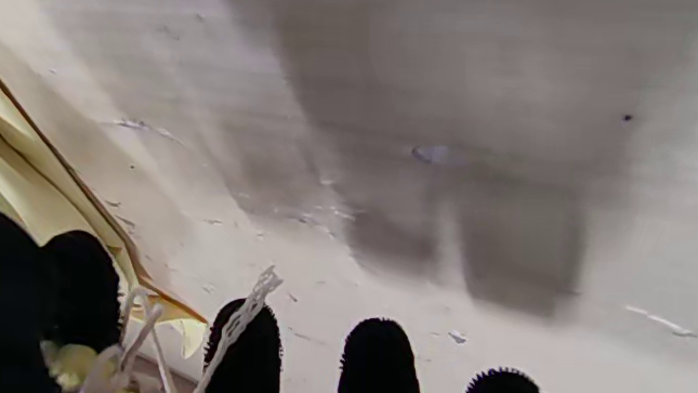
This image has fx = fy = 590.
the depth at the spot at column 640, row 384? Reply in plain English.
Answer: The distance from the camera to the spot at column 640, row 384 is 6.2 in.
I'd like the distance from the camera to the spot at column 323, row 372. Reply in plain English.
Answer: The range from the camera to the spot at column 323, row 372 is 12.1 in.
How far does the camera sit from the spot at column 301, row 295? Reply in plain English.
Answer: Judging by eye, the spot at column 301, row 295 is 8.7 in from the camera.
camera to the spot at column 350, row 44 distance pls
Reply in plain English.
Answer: The spot at column 350, row 44 is at a depth of 4.1 in.
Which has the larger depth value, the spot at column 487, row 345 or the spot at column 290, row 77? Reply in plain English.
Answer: When the spot at column 487, row 345 and the spot at column 290, row 77 are compared by camera distance, the farther is the spot at column 487, row 345.
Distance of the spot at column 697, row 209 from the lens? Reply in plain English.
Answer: Measured from the camera, the spot at column 697, row 209 is 4.0 in away.
